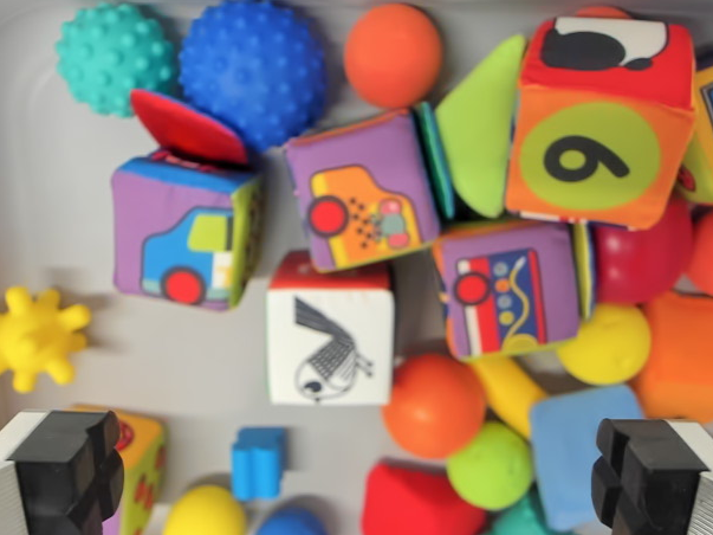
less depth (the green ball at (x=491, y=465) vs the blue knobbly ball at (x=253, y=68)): the blue knobbly ball
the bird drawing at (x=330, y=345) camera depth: 36.7 cm
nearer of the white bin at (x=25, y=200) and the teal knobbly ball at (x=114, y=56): the teal knobbly ball
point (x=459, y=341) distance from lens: 36.8 cm
